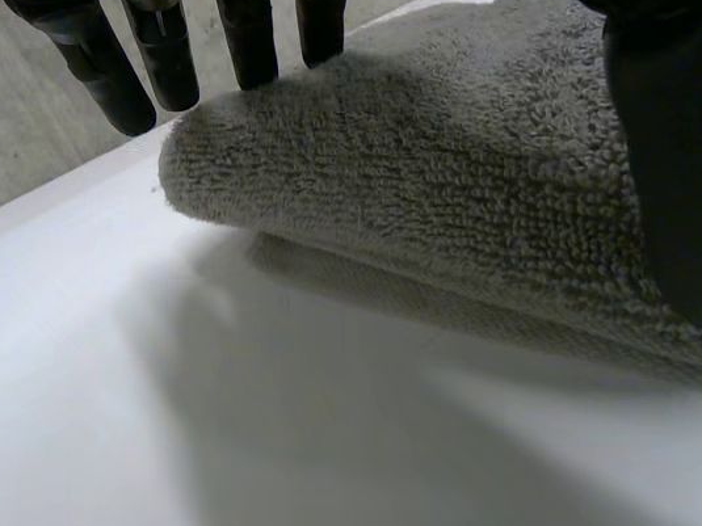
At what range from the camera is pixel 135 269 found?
0.930ft

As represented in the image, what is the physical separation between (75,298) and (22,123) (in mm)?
344

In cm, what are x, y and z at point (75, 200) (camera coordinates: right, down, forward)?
(-23.8, -5.5, 43.7)

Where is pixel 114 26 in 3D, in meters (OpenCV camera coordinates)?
(-0.253, -0.253, 0.540)

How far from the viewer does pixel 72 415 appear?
194 millimetres

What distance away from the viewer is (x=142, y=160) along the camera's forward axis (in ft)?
1.569

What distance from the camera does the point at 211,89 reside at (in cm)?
62.1

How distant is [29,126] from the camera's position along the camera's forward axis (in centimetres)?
52.0

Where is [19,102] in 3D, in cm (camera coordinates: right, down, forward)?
(-33.7, -16.3, 50.9)

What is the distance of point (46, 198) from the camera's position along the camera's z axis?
0.477m

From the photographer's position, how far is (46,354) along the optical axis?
234mm

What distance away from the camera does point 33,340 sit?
0.249 m

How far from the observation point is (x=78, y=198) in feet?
1.436
